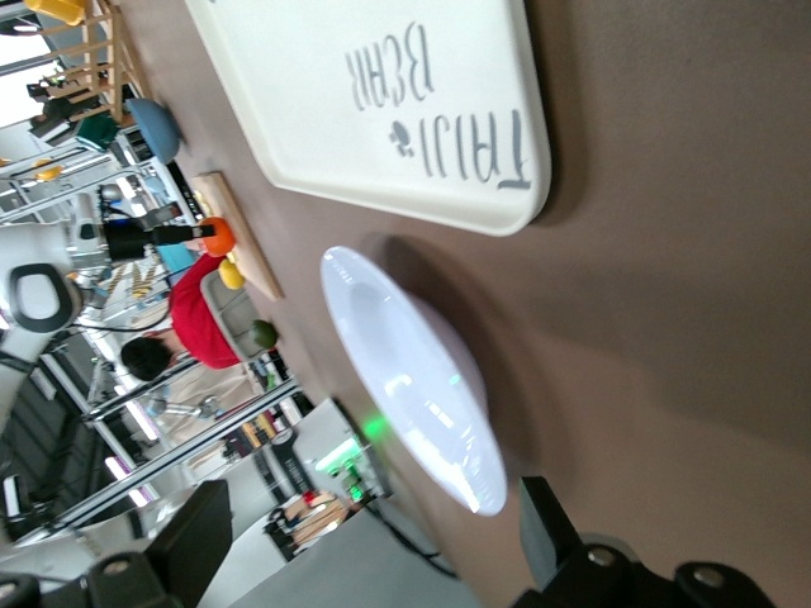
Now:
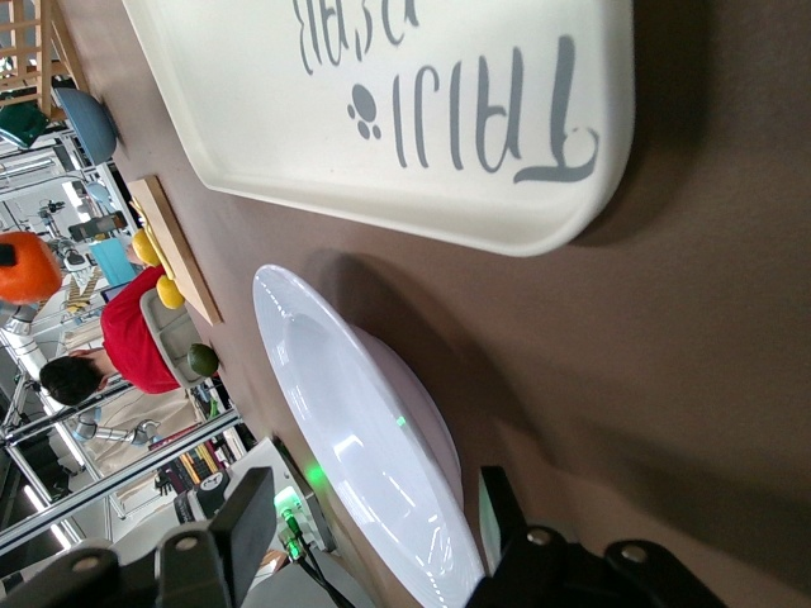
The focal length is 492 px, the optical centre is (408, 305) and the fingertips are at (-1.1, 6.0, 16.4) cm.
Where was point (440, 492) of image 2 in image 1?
[472, 410]
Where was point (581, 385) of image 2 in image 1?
[552, 316]
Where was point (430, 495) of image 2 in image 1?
[464, 413]
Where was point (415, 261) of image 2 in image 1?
[441, 240]
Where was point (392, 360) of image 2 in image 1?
[431, 312]
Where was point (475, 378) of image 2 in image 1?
[489, 321]
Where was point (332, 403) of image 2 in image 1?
[388, 353]
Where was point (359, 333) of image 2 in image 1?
[408, 295]
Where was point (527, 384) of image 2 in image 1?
[522, 320]
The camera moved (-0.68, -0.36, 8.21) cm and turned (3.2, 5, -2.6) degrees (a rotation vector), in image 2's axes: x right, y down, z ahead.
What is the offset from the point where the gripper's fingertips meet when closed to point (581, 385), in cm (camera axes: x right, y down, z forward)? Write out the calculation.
In image 1: (552, 316)
Lens distortion: small
Corrected for the turn = (552, 316) rotated by (-3.2, -5, 2.6) degrees = (506, 348)
Disparity in x = 506 - 581 = -75 px
Pixels from centre = 506 - 408 = 98 px
Depth = (focal length · move right - pixels from centre · move ahead) / disparity = (492 · (-0.68) - 98 · 8.21) / (-75) = (-334.56 - 804.58) / (-75) = -1139.14 / (-75) = 15.2 cm
Right of the camera = (x - centre x) · depth / focal length = (581 - 408) · 15.2 / 492 = 5.3 cm
Down from the camera = (y - centre y) · depth / focal length = (385 - 305) · 15.2 / 492 = 2.5 cm
From the fingertips = (right, down, depth) - fingertips = (5.3, 2.5, 15.2) - (-1.1, 6.0, 16.4) = (6.4, -3.5, -1.2) cm
Between the fingers? no
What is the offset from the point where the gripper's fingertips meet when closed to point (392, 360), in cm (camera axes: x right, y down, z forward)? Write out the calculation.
In image 1: (431, 312)
Lens distortion: small
Corrected for the turn = (431, 312) rotated by (-3.2, -5, 2.6) degrees = (387, 340)
Disparity in y = 340 - 360 = -20 px
Pixels from centre = 340 - 305 = 35 px
Depth = (focal length · move down - pixels from centre · move ahead) / disparity = (492 · (-0.36) - 35 · 8.21) / (-20) = (-177.12 - 287.35) / (-20) = -464.47 / (-20) = 23.2 cm
Right of the camera = (x - centre x) · depth / focal length = (392 - 408) · 23.2 / 492 = -0.8 cm
Down from the camera = (y - centre y) · depth / focal length = (360 - 305) · 23.2 / 492 = 2.6 cm
From the fingertips = (right, down, depth) - fingertips = (-0.8, 2.6, 23.2) - (-1.1, 6.0, 16.4) = (0.3, -3.4, 6.8) cm
Between the fingers? no
